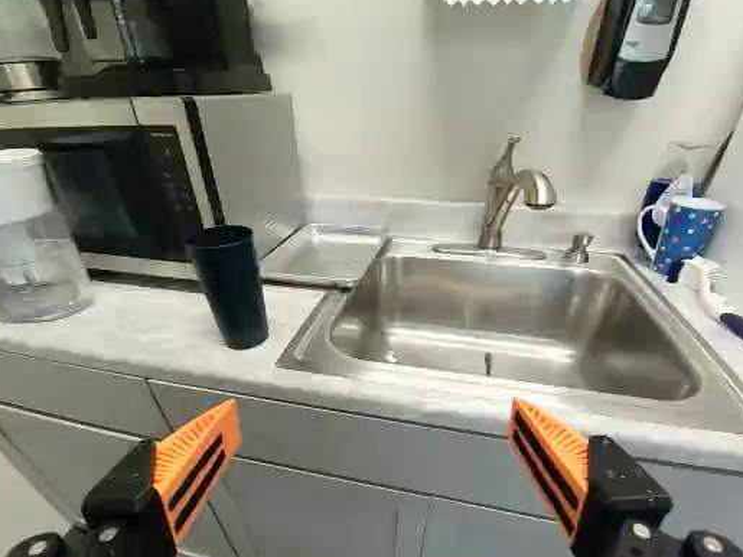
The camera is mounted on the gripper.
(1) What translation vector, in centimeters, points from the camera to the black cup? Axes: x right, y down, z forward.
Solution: (-19.0, -10.1, 43.1)
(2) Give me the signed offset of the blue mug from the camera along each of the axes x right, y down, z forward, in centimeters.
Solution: (61.0, -21.7, 64.1)
